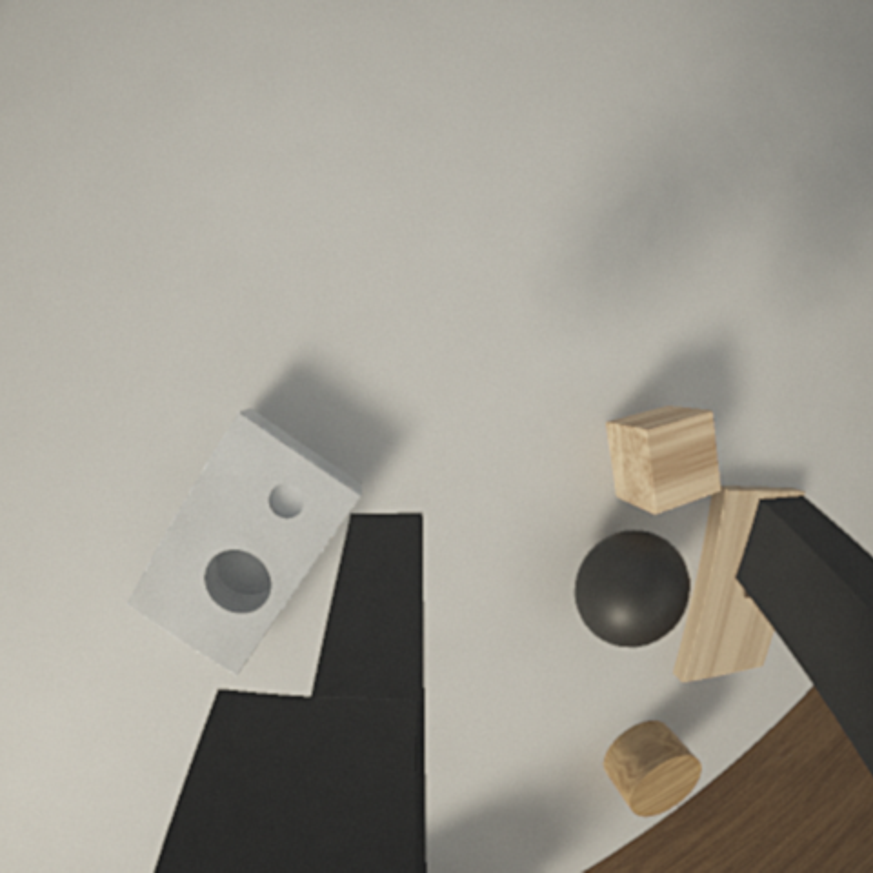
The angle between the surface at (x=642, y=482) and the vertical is 1 degree.
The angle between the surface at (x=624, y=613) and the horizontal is 36 degrees.
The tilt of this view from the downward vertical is 11 degrees.
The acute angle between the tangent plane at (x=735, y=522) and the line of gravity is 90 degrees.
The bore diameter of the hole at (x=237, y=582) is 2 cm.
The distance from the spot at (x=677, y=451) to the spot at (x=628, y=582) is 4 cm.
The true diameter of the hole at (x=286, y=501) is 1 cm.
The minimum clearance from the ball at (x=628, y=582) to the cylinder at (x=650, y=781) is 6 cm.
